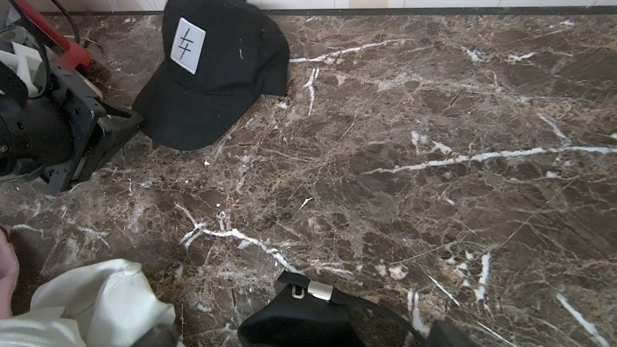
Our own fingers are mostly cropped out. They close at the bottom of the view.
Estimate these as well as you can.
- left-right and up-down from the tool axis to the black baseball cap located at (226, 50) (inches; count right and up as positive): [-3.7, 2.9]
